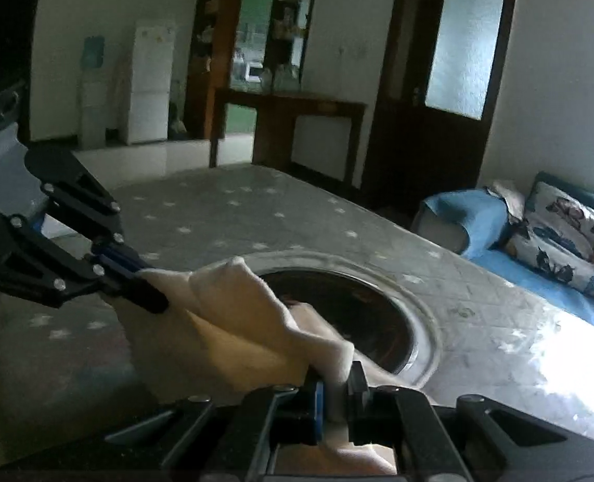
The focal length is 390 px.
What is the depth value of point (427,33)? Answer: 2.398 m
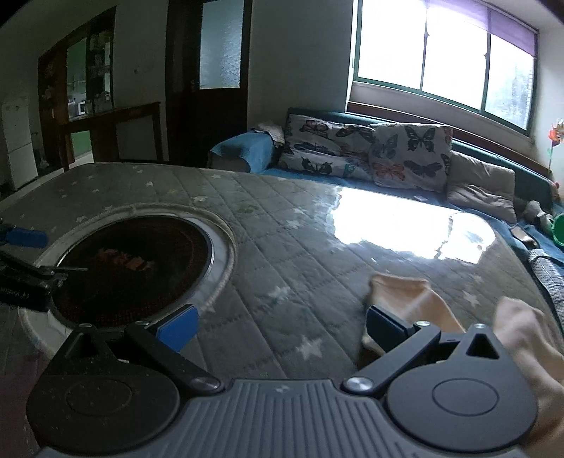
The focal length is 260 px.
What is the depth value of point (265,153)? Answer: 1.500 m
